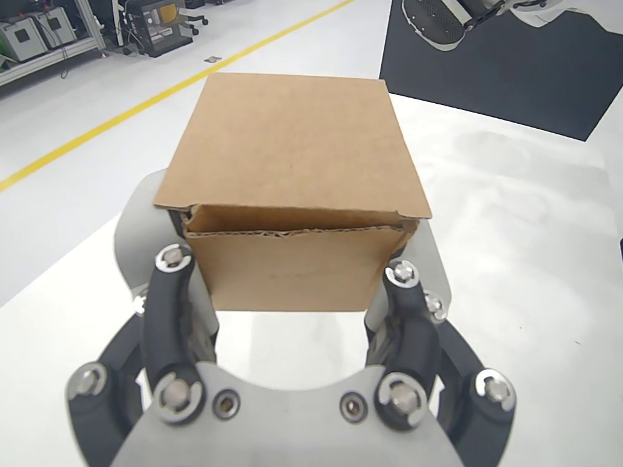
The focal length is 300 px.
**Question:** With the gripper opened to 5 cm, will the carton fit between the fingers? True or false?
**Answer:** false

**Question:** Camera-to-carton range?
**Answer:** approx. 9.8 cm

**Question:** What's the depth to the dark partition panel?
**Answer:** approx. 93.9 cm

